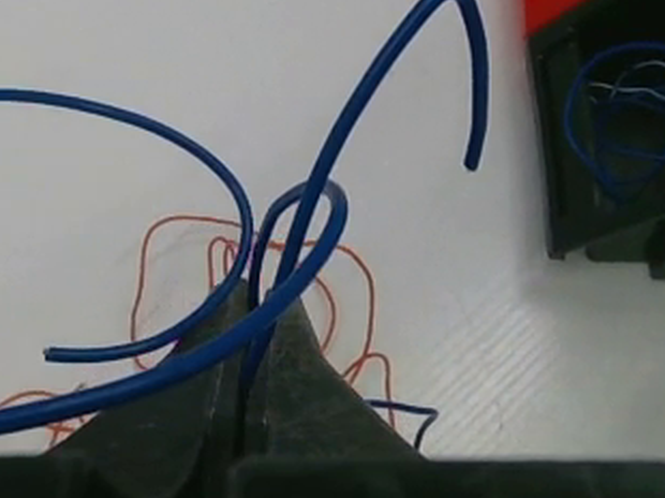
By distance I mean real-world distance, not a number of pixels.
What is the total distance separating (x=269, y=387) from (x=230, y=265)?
30.2 centimetres

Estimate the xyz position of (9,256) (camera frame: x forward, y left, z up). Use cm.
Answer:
(39.6, 15.5, -0.4)

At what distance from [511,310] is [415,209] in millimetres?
66

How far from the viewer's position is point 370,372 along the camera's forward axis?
1.228ft

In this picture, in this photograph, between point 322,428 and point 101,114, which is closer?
point 322,428

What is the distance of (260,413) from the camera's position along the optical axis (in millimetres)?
90

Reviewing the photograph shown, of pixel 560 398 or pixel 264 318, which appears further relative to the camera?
pixel 560 398

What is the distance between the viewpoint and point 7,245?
1.305 feet

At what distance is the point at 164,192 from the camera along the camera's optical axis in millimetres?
412

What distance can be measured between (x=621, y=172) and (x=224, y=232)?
0.19 m

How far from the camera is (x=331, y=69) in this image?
17.53 inches

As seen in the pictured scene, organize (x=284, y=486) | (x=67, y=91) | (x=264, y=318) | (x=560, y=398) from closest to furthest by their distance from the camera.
(x=284, y=486)
(x=264, y=318)
(x=560, y=398)
(x=67, y=91)

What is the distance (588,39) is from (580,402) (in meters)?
0.17

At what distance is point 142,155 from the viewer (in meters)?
0.42

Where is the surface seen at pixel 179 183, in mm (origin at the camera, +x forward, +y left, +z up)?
(414, 76, 33)

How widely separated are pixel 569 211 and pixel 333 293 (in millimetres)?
111

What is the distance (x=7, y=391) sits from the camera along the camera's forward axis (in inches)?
14.43

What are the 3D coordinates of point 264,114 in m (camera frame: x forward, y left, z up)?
(0.432, 0.035, 0.070)

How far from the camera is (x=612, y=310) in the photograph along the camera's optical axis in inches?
15.30

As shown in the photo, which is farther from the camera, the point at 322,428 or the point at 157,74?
the point at 157,74

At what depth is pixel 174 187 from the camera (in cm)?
41.3

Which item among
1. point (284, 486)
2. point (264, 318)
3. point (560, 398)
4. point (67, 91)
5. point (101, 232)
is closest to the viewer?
point (284, 486)

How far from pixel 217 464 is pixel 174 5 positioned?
0.43 meters
